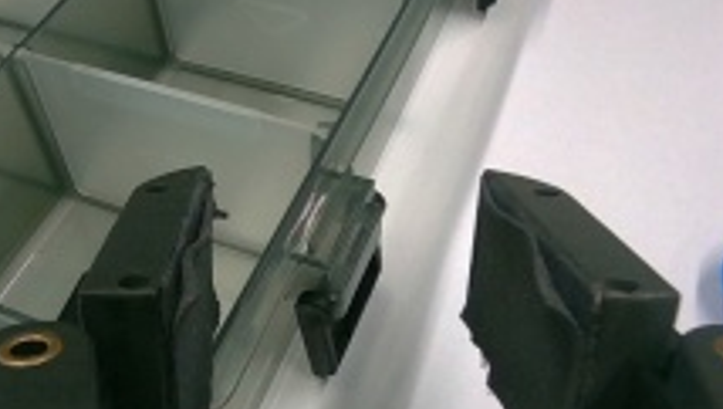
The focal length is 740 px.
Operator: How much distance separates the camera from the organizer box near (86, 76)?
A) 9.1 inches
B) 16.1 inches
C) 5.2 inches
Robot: C)
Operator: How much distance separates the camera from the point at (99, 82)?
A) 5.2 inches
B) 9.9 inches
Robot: A)
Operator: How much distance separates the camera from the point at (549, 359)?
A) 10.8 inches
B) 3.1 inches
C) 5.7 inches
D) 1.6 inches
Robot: B)
